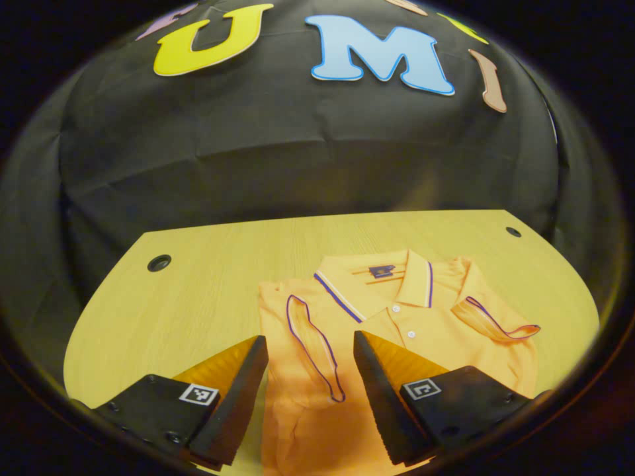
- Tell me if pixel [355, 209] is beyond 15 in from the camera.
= yep
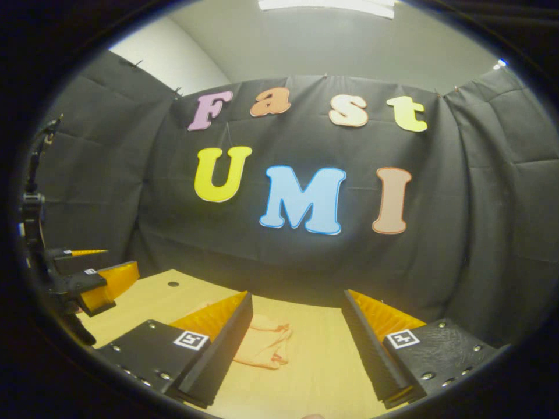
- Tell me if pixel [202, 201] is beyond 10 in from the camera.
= yep
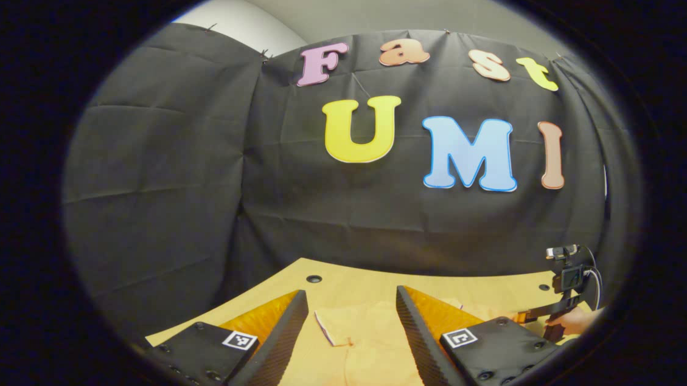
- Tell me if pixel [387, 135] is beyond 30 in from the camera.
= nope
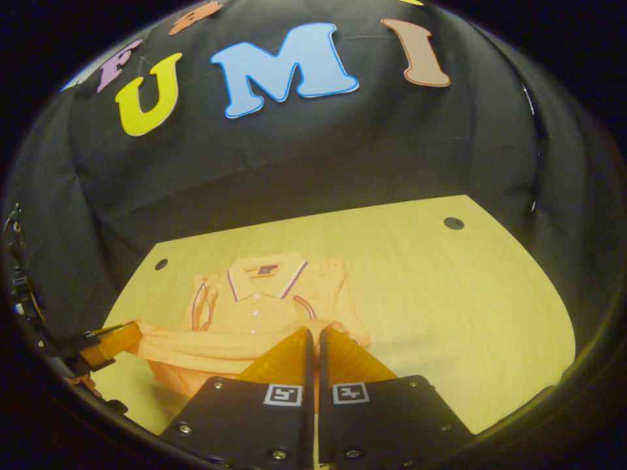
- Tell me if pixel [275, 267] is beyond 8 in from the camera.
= yep
